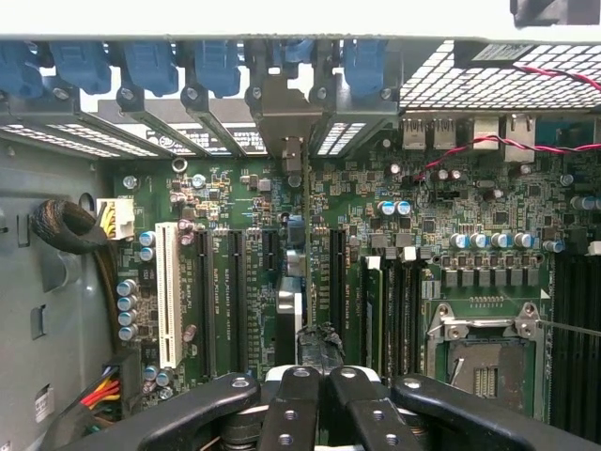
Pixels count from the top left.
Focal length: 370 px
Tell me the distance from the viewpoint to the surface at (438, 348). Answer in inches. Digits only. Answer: 9.2
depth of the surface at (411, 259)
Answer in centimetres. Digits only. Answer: 21.2
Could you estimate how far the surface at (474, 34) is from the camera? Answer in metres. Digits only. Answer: 0.078
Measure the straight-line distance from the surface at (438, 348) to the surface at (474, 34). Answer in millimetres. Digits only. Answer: 201
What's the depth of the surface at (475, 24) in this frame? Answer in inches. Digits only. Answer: 3.0
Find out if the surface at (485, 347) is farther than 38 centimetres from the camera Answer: No.
